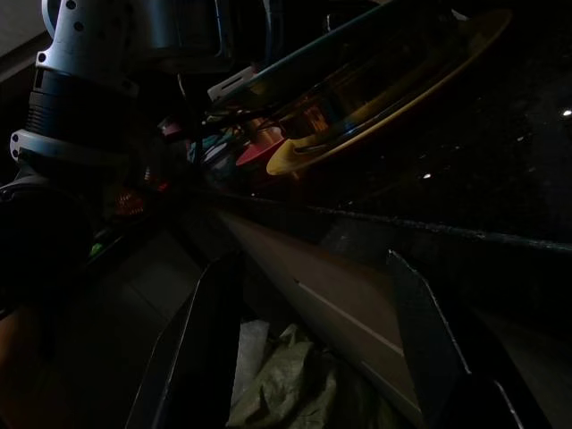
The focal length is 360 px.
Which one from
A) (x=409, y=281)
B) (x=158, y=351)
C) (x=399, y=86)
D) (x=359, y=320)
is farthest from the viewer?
(x=359, y=320)

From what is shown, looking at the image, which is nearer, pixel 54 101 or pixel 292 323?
pixel 54 101

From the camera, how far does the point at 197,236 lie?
3.164 ft

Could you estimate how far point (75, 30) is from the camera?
0.748 ft

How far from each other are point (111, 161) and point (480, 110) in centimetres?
22.8

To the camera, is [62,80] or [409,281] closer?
[409,281]

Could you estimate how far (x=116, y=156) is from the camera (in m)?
0.253

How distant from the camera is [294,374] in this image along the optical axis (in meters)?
0.827

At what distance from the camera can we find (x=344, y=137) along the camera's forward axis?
0.758ft

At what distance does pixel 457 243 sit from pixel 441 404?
0.059m

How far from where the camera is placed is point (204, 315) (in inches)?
3.01

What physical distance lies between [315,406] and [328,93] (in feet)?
2.525

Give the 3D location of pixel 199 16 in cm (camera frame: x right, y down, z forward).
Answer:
(-5.6, -12.3, 24.0)

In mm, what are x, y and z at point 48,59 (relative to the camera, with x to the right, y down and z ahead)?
(-148, -90, 228)

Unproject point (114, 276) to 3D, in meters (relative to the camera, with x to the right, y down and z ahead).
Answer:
(-0.451, 0.195, 0.953)

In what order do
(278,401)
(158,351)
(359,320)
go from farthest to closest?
(278,401) → (359,320) → (158,351)

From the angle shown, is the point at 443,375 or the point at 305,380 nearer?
the point at 443,375

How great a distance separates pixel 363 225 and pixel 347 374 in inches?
33.10

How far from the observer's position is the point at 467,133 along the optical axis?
164 millimetres

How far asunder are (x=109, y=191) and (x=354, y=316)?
1.197 feet

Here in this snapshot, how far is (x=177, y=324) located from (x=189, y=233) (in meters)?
0.915

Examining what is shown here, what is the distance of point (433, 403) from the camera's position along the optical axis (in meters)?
0.073

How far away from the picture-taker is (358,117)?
231 mm
